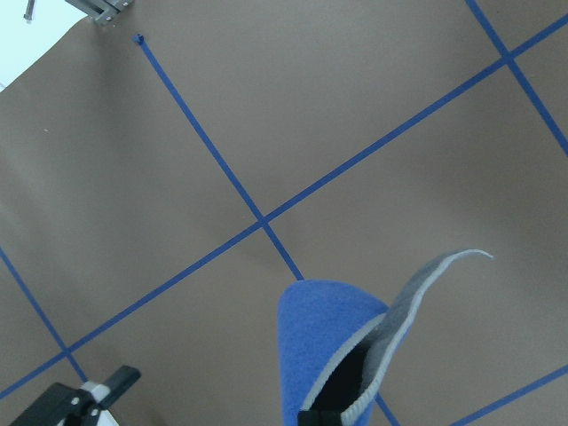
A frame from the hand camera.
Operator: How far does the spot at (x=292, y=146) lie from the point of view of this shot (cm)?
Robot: Approximately 58.4 cm
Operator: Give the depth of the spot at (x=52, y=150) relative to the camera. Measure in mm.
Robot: Approximately 643 mm
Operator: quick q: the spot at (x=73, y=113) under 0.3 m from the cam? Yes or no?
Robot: No
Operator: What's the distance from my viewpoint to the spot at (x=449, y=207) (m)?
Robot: Approximately 0.559 m
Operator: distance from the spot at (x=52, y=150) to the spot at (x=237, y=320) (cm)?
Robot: Approximately 39.3 cm
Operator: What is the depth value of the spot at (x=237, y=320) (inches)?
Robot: Approximately 24.5 in
